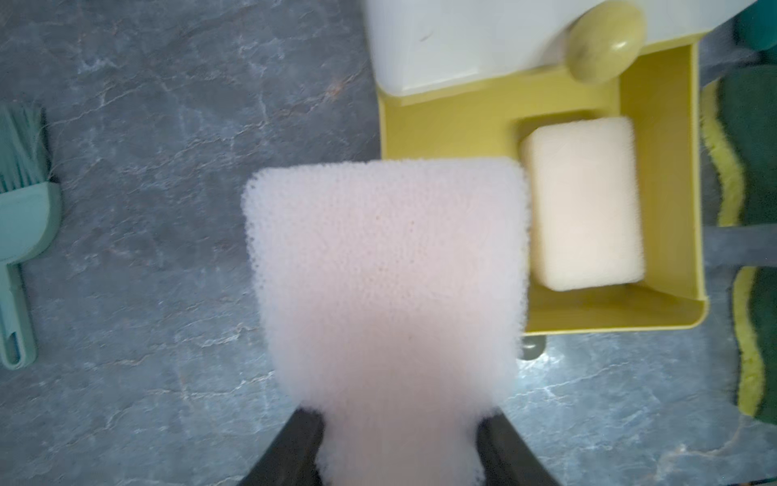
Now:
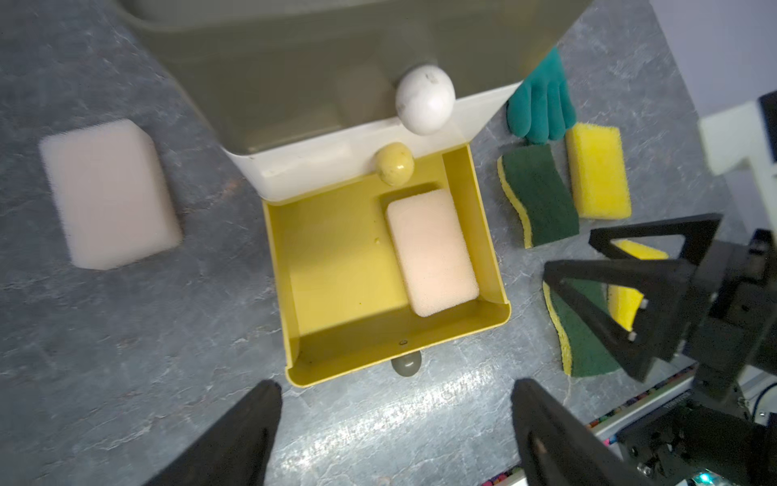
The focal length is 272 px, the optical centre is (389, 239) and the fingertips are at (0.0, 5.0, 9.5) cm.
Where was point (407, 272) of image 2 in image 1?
[545, 228]
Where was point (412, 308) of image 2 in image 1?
[540, 276]
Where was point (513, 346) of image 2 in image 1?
[664, 355]
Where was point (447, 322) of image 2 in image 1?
[580, 304]
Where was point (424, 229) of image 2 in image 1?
[582, 171]
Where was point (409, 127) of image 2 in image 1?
out of view
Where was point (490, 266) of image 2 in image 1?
[681, 241]
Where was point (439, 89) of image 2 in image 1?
out of view
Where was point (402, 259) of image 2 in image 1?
[542, 210]
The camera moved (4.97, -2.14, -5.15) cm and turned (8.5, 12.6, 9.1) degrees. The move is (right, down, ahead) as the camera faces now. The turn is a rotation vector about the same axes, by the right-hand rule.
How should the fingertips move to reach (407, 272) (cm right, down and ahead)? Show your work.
Match in image 1: (545, 228)
Lens distortion: small
Corrected for the turn = (545, 228) rotated by (-8.5, -12.6, -9.1) degrees = (473, 250)
Disparity in x = 473 - 407 = 66 px
Pixels from centre = 473 - 389 = 84 px
Depth = (focal length * move right - pixels from centre * move ahead) / disparity = (272 * 4.97 - 84 * (-5.15)) / 66 = (1351.84 - (-432.6)) / 66 = 1784.44 / 66 = 27.0 cm
Right of the camera ≈ 1.7 cm
Down from the camera ≈ 3.1 cm
From the fingertips = (right, down, depth) - fingertips = (1.7, 3.1, 27.0) - (0.0, 5.0, 9.5) = (1.7, -1.9, 17.5) cm
Between the fingers? no
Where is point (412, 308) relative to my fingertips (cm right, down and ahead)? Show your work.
Match in image 1: (540, 276)
Lens distortion: small
Corrected for the turn = (540, 276) rotated by (-8.5, -12.6, -9.1) degrees = (479, 294)
Disparity in x = 479 - 412 = 67 px
Pixels from centre = 479 - 389 = 90 px
Depth = (focal length * move right - pixels from centre * move ahead) / disparity = (272 * 4.97 - 90 * (-5.15)) / 67 = (1351.84 - (-463.5)) / 67 = 1815.34 / 67 = 27.1 cm
Right of the camera ≈ 2.3 cm
Down from the camera ≈ 6.4 cm
From the fingertips = (right, down, depth) - fingertips = (2.3, 6.4, 27.1) - (0.0, 5.0, 9.5) = (2.3, 1.4, 17.6) cm
Between the fingers? no
